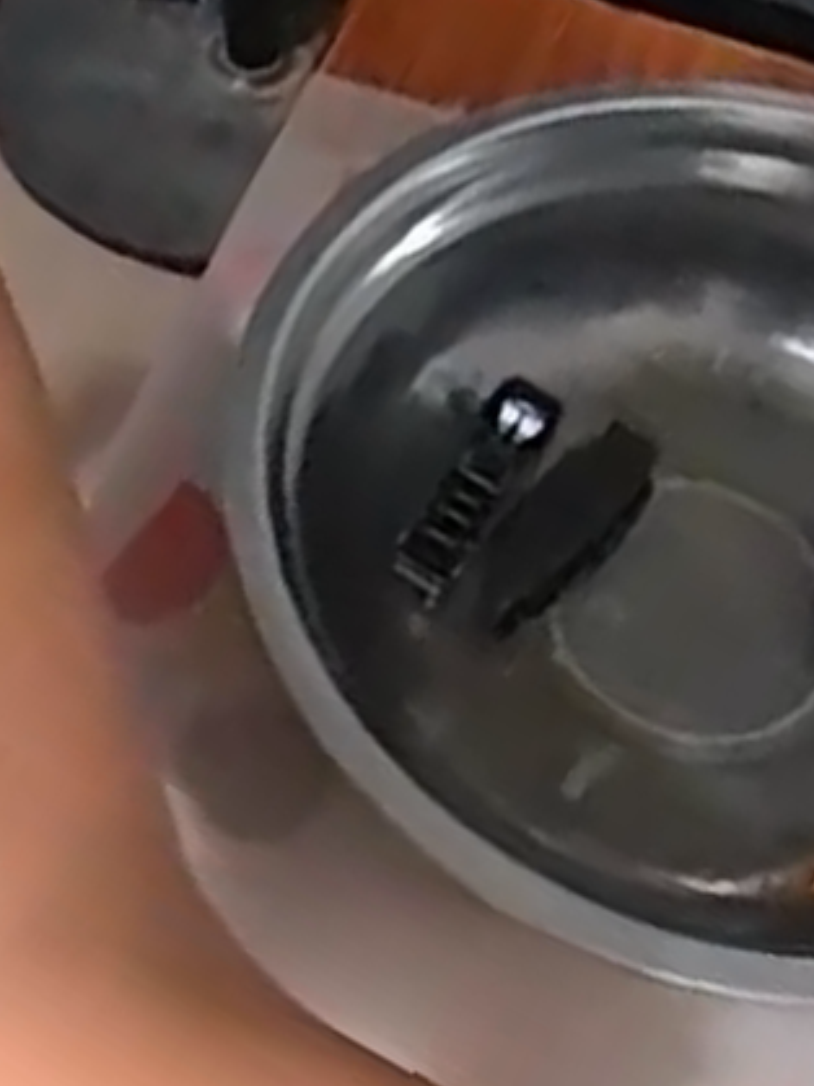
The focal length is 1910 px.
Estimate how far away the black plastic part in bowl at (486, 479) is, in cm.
42.7
